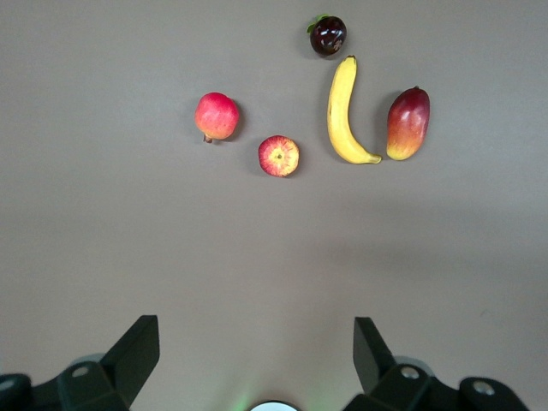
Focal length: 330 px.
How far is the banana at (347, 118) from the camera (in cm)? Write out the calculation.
Real size ≈ 16.3 cm
Edges: (335, 71), (359, 163)
Size in pixels = √((359 − 335)² + (163 − 71)²) = 95 px
Distance from the camera = focal length × real size / size in pixels = 330 × 16.3 / 95 = 56.6 cm
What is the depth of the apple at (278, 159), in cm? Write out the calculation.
Real size ≈ 6.9 cm
Edges: (278, 135), (278, 175)
Size in pixels = 175 − 135 = 40 px
Distance from the camera = focal length × real size / size in pixels = 330 × 6.9 / 40 = 56.9 cm
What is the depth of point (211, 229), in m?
0.670
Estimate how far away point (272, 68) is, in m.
0.605
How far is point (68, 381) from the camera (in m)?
0.102
